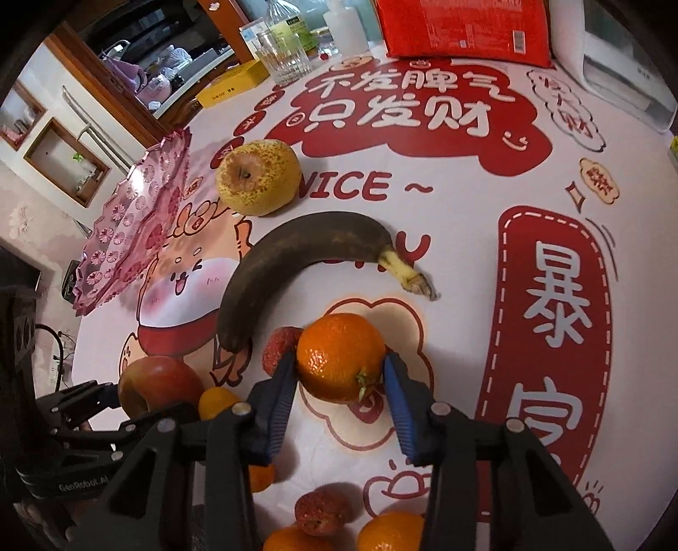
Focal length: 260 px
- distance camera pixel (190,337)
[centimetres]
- The camera is 19.7 cm from pixel (190,337).
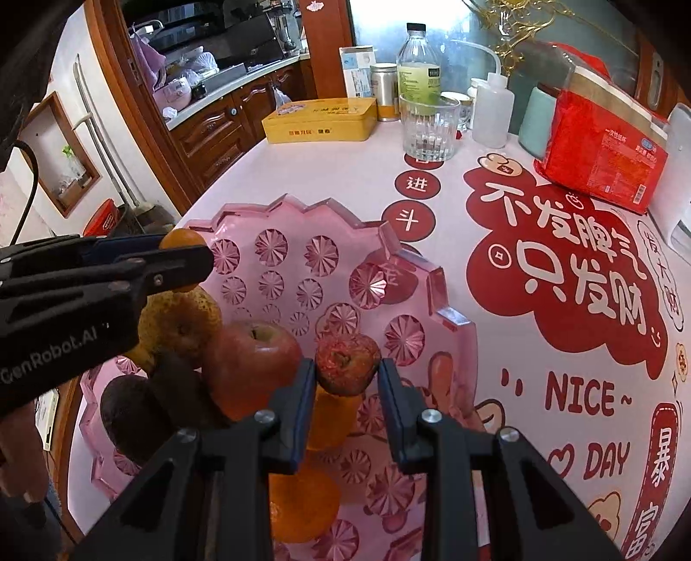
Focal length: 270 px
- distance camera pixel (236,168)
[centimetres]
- The camera is 37.2 cm from pixel (236,168).
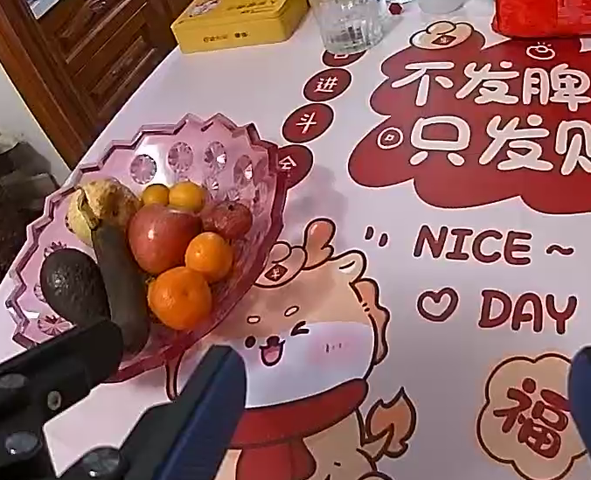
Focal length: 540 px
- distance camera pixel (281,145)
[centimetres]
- The camera is 55.5 cm from pixel (281,145).
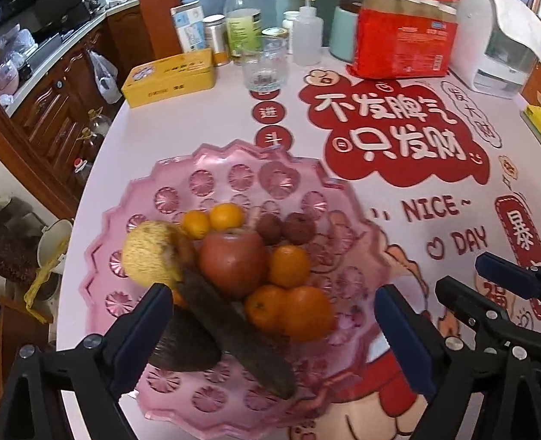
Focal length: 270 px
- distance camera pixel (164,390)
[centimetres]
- The camera is 17.3 cm from pixel (164,390).
